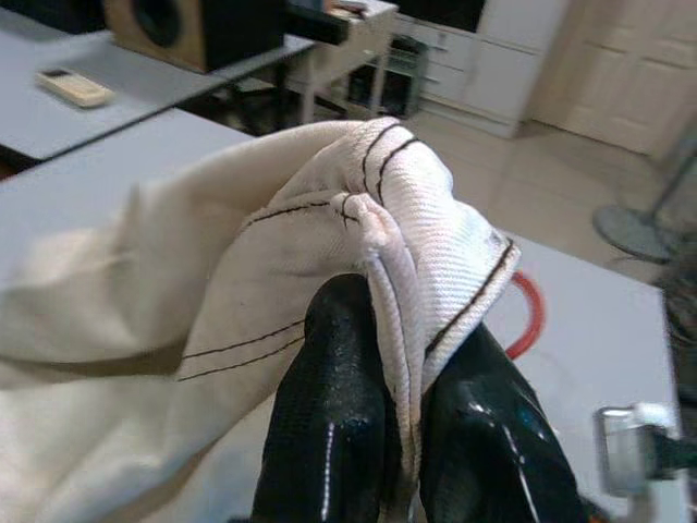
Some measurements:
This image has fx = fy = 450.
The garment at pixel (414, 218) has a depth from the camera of 6.9 cm.
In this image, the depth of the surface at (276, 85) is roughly 98.9 cm.
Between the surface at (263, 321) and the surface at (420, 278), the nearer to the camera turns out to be the surface at (420, 278).
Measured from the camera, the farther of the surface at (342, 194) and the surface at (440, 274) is the surface at (342, 194).
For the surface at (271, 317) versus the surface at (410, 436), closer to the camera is the surface at (410, 436).
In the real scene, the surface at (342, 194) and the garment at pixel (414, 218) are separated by 2.1 cm, point to point.
